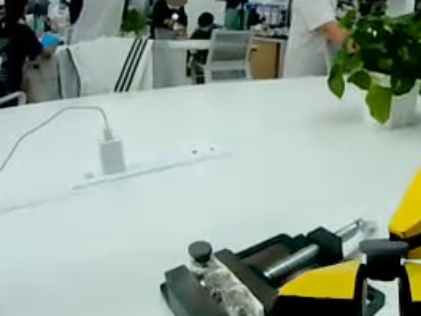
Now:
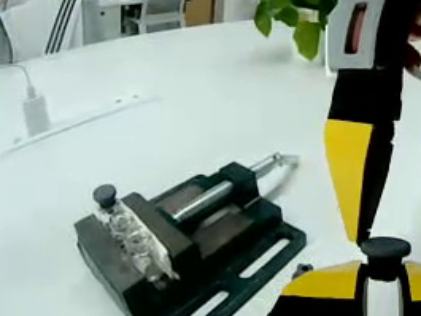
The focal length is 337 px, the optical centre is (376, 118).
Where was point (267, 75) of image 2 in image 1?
[341, 136]
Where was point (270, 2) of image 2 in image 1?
[344, 65]
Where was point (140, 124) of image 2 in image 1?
[219, 178]
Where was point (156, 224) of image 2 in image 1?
[250, 281]
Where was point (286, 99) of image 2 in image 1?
[361, 162]
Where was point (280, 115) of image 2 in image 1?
[356, 178]
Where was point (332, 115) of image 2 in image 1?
moved
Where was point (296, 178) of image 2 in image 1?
hidden
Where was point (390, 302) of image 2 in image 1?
out of view
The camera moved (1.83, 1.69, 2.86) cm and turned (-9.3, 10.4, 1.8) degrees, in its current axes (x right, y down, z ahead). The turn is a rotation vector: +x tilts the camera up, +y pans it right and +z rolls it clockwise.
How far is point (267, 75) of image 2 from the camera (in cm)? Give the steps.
Match in image 1: (341, 136)
Lens distortion: too large to triangulate
Depth ~ 64.8 cm
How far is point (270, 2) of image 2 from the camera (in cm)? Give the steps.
Match in image 1: (344, 65)
Lens distortion: too large to triangulate
Depth ~ 70.2 cm
